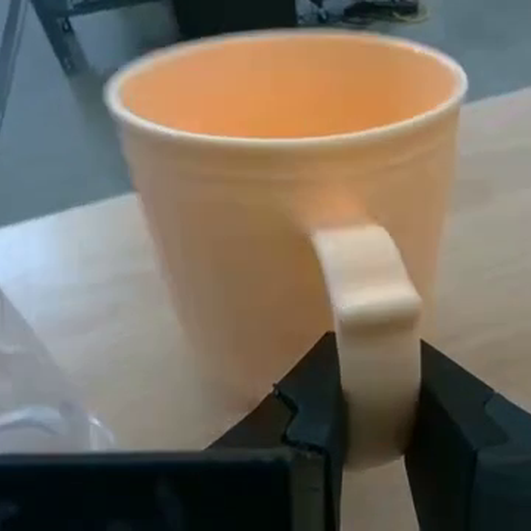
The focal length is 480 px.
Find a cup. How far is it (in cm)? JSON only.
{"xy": [286, 126], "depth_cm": 15.2}
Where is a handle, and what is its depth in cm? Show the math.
Location: (372, 294)
Opposite edges: (338, 349), (418, 336)
Size in pixels = sqrt((418 - 338)**2 + (349 - 336)**2) = 81 px
True size ~ 1.3 cm
Distance from the camera = focal length * true size / size in pixels = 480 * 1.3 / 81 = 7.7 cm
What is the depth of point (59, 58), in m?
2.726
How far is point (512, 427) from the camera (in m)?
0.065
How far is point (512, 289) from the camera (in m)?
0.200
